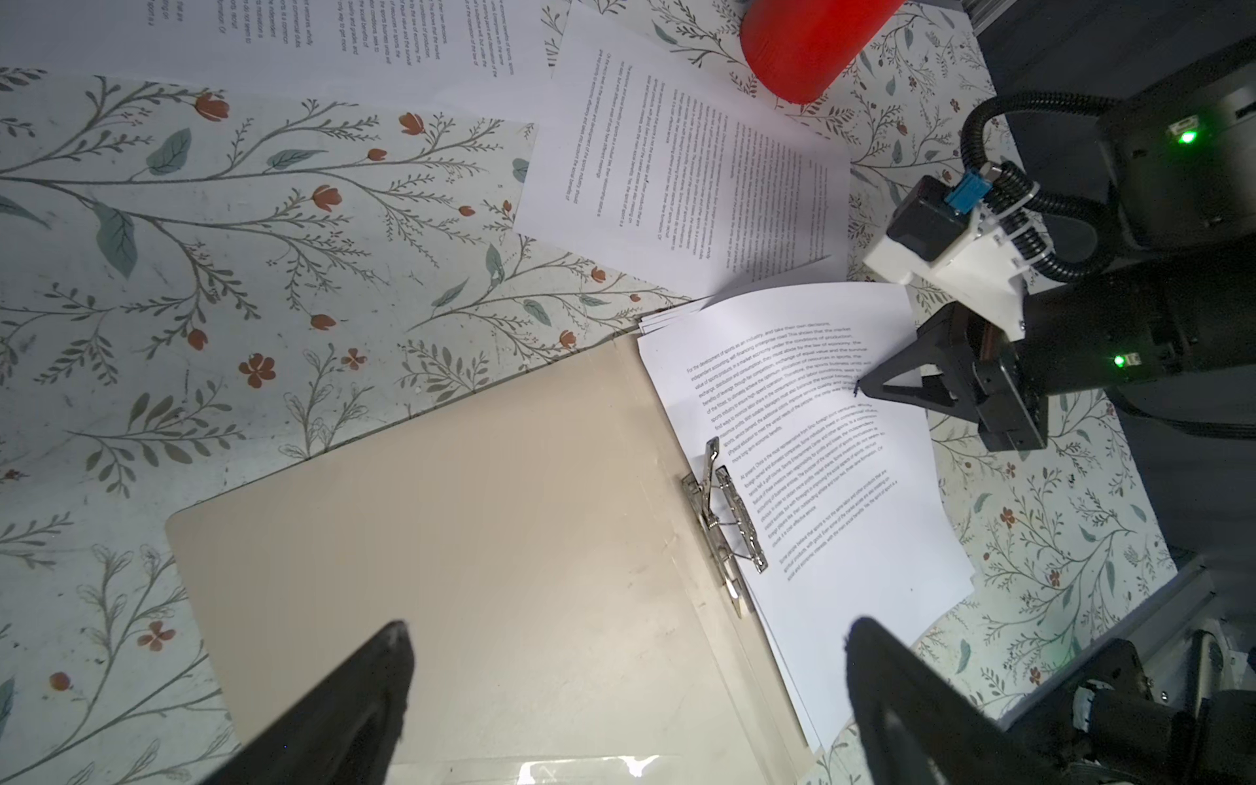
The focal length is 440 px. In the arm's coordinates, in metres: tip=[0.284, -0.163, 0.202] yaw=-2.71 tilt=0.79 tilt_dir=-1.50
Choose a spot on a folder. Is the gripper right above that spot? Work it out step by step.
Folder: pixel (507, 521)
Spot straight below the gripper: (520, 565)
Gap right in the image ≈ -0.009 m
Gap up in the image ≈ 0.023 m
Image right, in the arm's axes = (cos(yaw), sin(yaw)) = (cos(-2.71), sin(-2.71)) = (-0.908, -0.418)
Image up, in the arm's axes = (-sin(yaw), cos(yaw)) = (0.418, -0.908)
Move = gap right · image right + gap up · image up = -0.009 · (-0.908, -0.418) + 0.023 · (0.418, -0.908) = (0.018, -0.017) m
New position = tip + move = (0.284, -0.163) + (0.018, -0.017) = (0.302, -0.180) m
Distance to move = √(0.018² + (-0.017)²) = 0.025 m
Lined up (within 0.02 m)? 0.025 ≥ 0.02, so no
